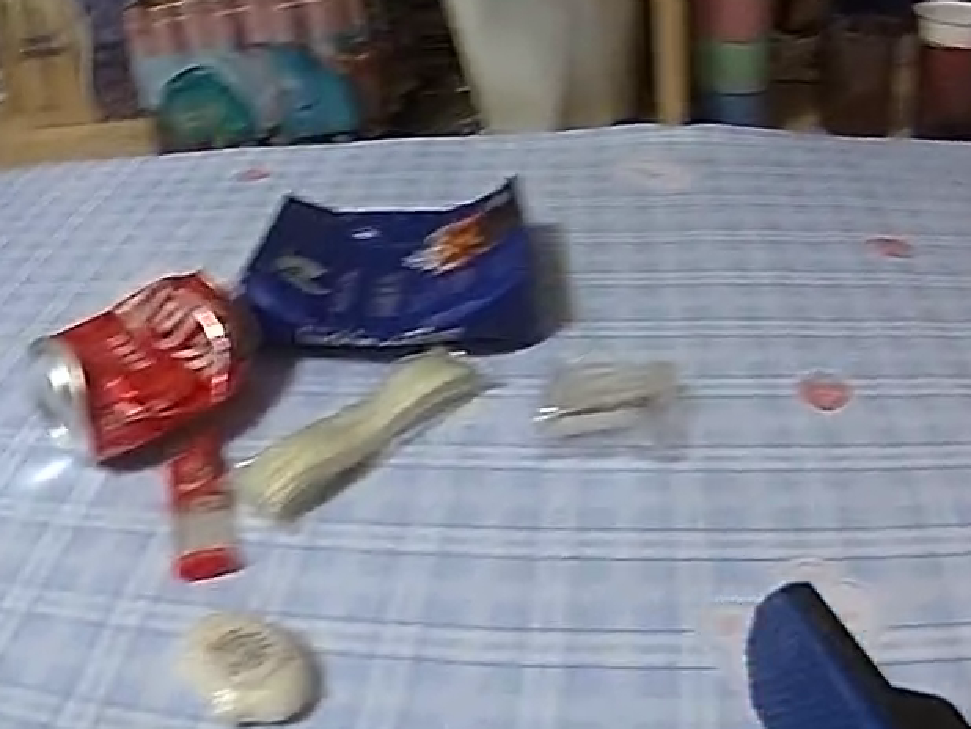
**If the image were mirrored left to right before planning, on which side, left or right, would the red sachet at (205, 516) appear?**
right

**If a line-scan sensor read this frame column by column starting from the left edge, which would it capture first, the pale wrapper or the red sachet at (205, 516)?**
the red sachet

